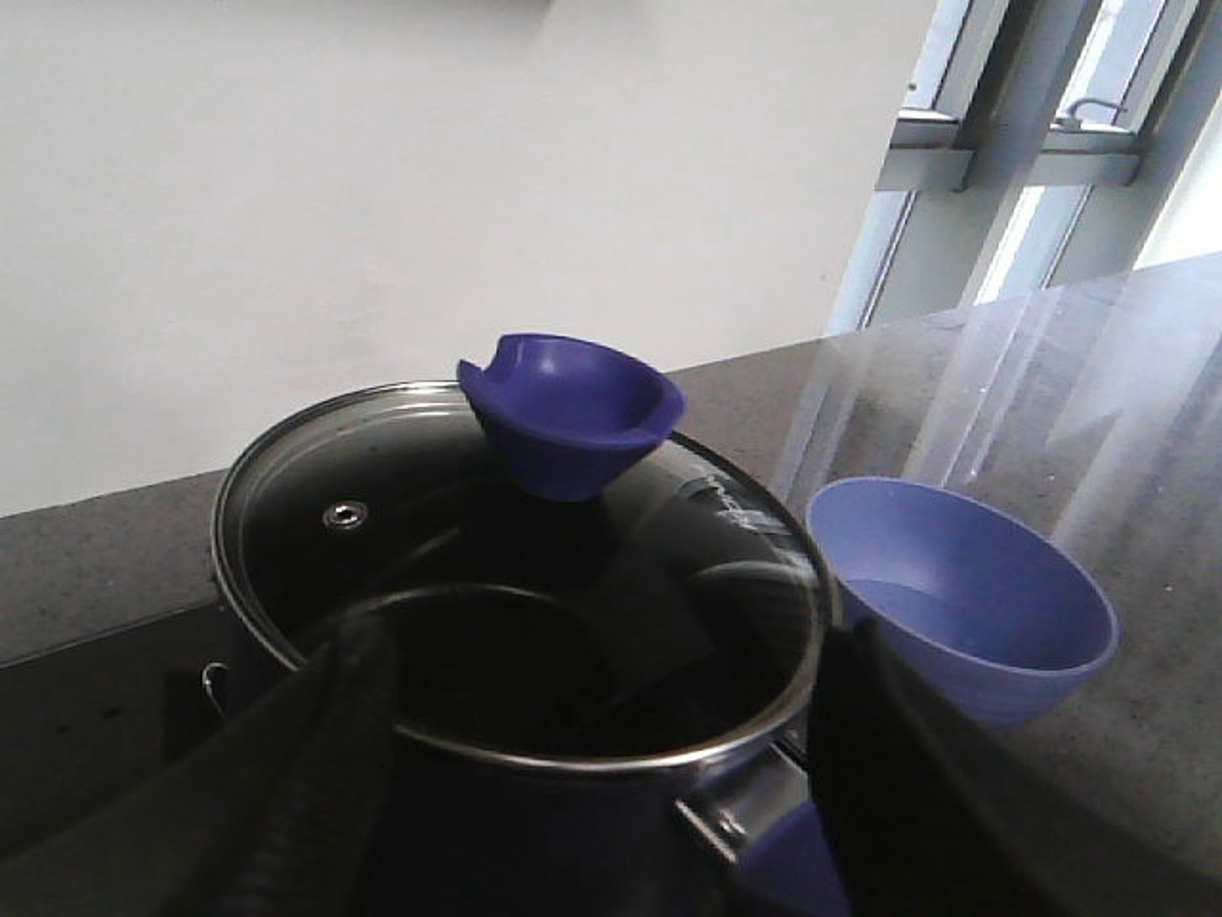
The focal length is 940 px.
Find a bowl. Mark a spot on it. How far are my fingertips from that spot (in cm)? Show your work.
Where the fingertips would meet: at (608, 688), depth ~ 11.6 cm
Bowl: at (995, 616), depth ~ 50.2 cm
Forward = object depth - fingertip depth = 50.2 - 11.6 = 38.6 cm
Right of the fingertips ~ 20.4 cm
Down from the fingertips ~ 7.1 cm
Total distance = sqrt(forward**2 + right**2 + down**2) = sqrt(38.6**2 + 20.4**2 + 7.1**2) = 44.2 cm
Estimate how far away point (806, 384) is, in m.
0.76
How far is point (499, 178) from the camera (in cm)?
53.7
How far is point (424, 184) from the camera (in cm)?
50.5
